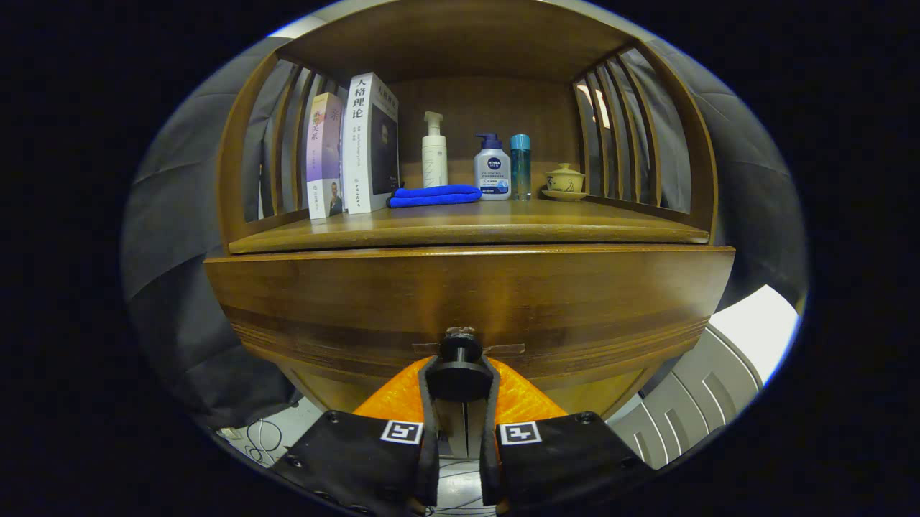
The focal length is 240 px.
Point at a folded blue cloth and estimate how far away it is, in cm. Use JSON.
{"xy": [435, 192], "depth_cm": 32.9}
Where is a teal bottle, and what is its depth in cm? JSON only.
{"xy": [520, 165], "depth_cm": 37.3}
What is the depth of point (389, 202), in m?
0.325
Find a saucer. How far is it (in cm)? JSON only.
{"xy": [565, 197], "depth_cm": 39.0}
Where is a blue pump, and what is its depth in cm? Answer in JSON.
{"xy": [492, 169], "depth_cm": 36.2}
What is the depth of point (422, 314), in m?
0.145
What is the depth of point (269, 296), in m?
0.144
